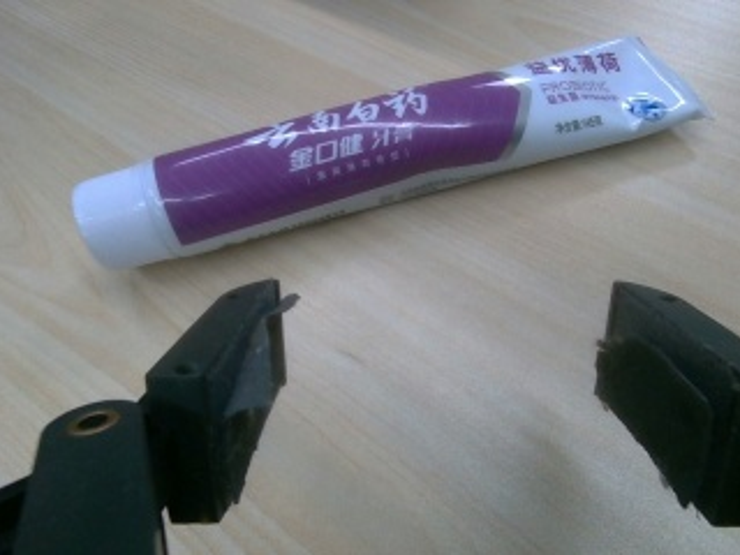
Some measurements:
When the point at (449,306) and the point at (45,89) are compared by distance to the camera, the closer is the point at (449,306).
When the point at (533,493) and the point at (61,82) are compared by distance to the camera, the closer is the point at (533,493).
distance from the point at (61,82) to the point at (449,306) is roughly 0.195 meters
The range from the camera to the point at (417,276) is 0.152 meters.
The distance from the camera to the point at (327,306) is 0.150 meters.
